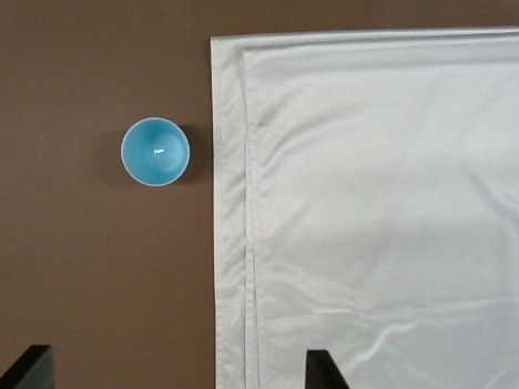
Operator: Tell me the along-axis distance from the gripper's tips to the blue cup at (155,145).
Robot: About 405 millimetres
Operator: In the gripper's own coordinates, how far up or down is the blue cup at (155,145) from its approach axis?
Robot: 106 millimetres up
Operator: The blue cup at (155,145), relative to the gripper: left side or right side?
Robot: Left
